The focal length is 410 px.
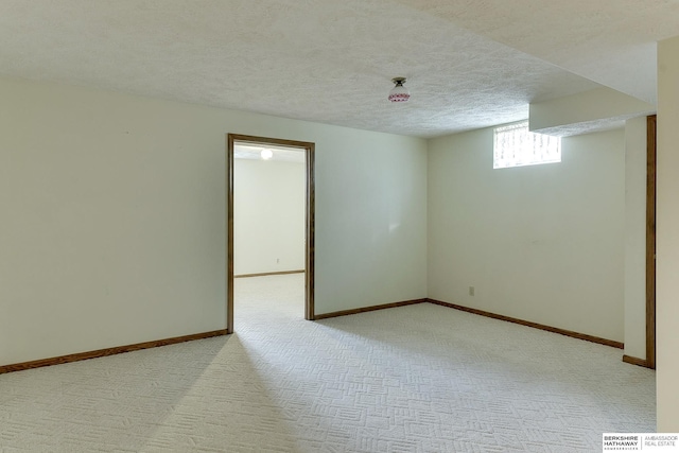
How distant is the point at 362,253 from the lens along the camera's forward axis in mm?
5359

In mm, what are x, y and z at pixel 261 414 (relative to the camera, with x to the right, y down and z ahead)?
(-506, 1219, 2633)

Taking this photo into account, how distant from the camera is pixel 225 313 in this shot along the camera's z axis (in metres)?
4.36

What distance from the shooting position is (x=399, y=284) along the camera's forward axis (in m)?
5.73

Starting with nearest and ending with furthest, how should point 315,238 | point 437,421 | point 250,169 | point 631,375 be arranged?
point 437,421, point 631,375, point 315,238, point 250,169

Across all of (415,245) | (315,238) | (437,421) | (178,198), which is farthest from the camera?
(415,245)

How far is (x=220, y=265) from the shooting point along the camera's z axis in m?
4.32

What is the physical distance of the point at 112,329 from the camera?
12.2ft

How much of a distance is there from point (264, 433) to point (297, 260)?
21.5 ft

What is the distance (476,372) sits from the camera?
3.32 meters

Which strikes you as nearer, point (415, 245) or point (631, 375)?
point (631, 375)

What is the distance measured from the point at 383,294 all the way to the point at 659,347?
12.2ft

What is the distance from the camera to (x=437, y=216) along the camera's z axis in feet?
19.2

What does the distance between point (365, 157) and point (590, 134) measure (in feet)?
8.29

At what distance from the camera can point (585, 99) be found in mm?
3607

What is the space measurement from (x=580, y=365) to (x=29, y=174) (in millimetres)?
4919

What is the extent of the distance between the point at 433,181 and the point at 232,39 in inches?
156

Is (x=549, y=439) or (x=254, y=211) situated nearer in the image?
(x=549, y=439)

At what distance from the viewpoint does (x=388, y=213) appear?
5.61m

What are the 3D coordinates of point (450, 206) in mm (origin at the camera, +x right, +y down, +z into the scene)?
(1545, -281, 5652)

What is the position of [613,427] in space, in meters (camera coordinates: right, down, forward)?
(1.67, 1.22, 2.47)

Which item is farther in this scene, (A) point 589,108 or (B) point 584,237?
(B) point 584,237

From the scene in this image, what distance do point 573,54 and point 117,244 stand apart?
3796 mm
